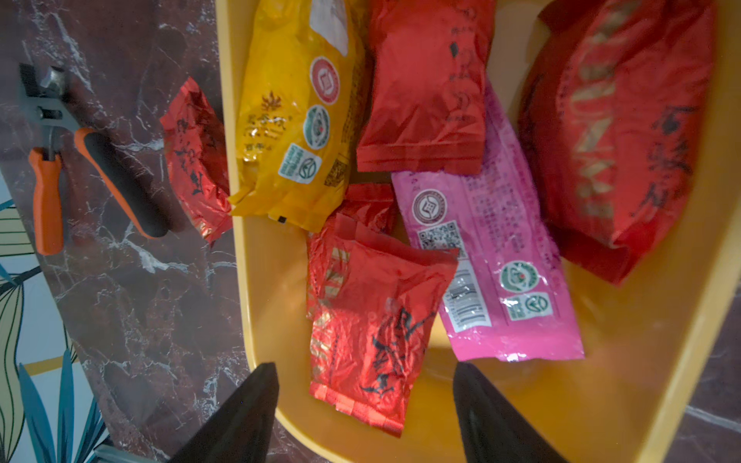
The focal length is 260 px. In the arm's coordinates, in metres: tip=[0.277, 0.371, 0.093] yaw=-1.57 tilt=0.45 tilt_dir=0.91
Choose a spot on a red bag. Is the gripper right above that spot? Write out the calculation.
Red bag: pixel (430, 37)
Spot straight below the gripper: (380, 345)
Offset right in the picture ≈ 0.013 m
Offset up in the picture ≈ 0.115 m
Picture right, in the arm's axes = (cos(yaw), sin(yaw)) = (cos(-1.57), sin(-1.57)) = (0.001, -1.000)
Picture up, in the arm's axes = (-sin(yaw), cos(yaw)) = (1.000, 0.001)
Move = offset right × picture right + offset up × picture up = 0.013 × (0.001, -1.000) + 0.115 × (1.000, 0.001) = (0.115, -0.013) m
Goal = tip + move = (0.277, 0.371) + (0.115, -0.013) = (0.392, 0.358) m
Distance to move = √(0.115² + (-0.013)²) = 0.116 m
Lined up (within 0.02 m)? 0.116 ≥ 0.02, so no
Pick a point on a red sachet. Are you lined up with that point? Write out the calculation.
Red sachet: pixel (387, 282)
Spot straight below the gripper: (380, 345)
Offset right in the picture ≈ 0.001 m
Offset up in the picture ≈ 0.026 m
Picture right, in the arm's axes = (cos(yaw), sin(yaw)) = (cos(-1.57), sin(-1.57)) = (0.001, -1.000)
Picture up, in the arm's axes = (-sin(yaw), cos(yaw)) = (1.000, 0.001)
Move = offset right × picture right + offset up × picture up = 0.001 × (0.001, -1.000) + 0.026 × (1.000, 0.001) = (0.026, -0.001) m
Goal = tip + move = (0.277, 0.371) + (0.026, -0.001) = (0.303, 0.370) m
Distance to move = √(0.026² + (-0.001)²) = 0.026 m
Lined up (within 0.02 m)? 0.026 ≥ 0.02, so no
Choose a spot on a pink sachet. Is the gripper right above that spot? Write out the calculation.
Pink sachet: pixel (508, 314)
Spot straight below the gripper: (380, 345)
Offset right in the picture ≈ 0.050 m
Offset up in the picture ≈ 0.012 m
Picture right, in the arm's axes = (cos(yaw), sin(yaw)) = (cos(-1.57), sin(-1.57)) = (0.001, -1.000)
Picture up, in the arm's axes = (-sin(yaw), cos(yaw)) = (1.000, 0.001)
Move = offset right × picture right + offset up × picture up = 0.050 × (0.001, -1.000) + 0.012 × (1.000, 0.001) = (0.012, -0.050) m
Goal = tip + move = (0.277, 0.371) + (0.012, -0.050) = (0.289, 0.321) m
Distance to move = √(0.012² + (-0.050)²) = 0.051 m
Lined up (within 0.02 m)? 0.051 ≥ 0.02, so no
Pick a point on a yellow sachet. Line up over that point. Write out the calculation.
Yellow sachet: pixel (307, 76)
Spot straight below the gripper: (380, 345)
Offset right in the picture ≈ -0.026 m
Offset up in the picture ≈ 0.099 m
Picture right, in the arm's axes = (cos(yaw), sin(yaw)) = (cos(-1.57), sin(-1.57)) = (0.001, -1.000)
Picture up, in the arm's axes = (-sin(yaw), cos(yaw)) = (1.000, 0.001)
Move = offset right × picture right + offset up × picture up = -0.026 × (0.001, -1.000) + 0.099 × (1.000, 0.001) = (0.099, 0.026) m
Goal = tip + move = (0.277, 0.371) + (0.099, 0.026) = (0.376, 0.397) m
Distance to move = √(0.099² + 0.026²) = 0.102 m
Already lined up (within 0.02 m)? 0.102 ≥ 0.02, so no
